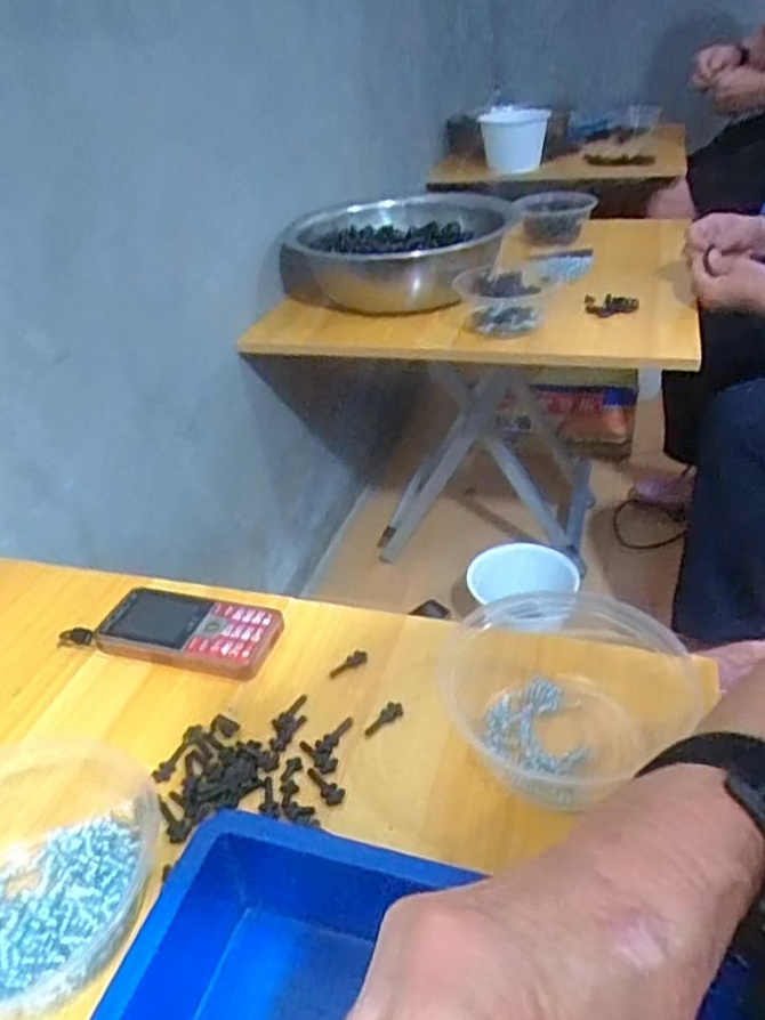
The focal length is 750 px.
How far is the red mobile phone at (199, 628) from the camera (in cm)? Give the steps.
Edges: (107, 614), (272, 648)
Actual size parallel to the image plane ~ 12.1 cm
Size in the image = sqrt((272 - 107)**2 + (648 - 614)**2) = 168 px
Depth = focal length * actual size / size in the image = 750 * 12.1 / 168 = 54.0 cm
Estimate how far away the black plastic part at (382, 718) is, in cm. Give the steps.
Edges: (364, 734), (402, 707)
Actual size parallel to the image plane ~ 3.0 cm
Size in the image = sqrt((402 - 364)**2 + (734 - 707)**2) = 47 px
Depth = focal length * actual size / size in the image = 750 * 3.0 / 47 = 47.9 cm
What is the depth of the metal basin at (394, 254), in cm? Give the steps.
Edges: (278, 263), (507, 229)
Actual size parallel to the image plane ~ 34.2 cm
Size in the image = sqrt((507 - 278)**2 + (263 - 229)**2) = 232 px
Depth = focal length * actual size / size in the image = 750 * 34.2 / 232 = 110.6 cm
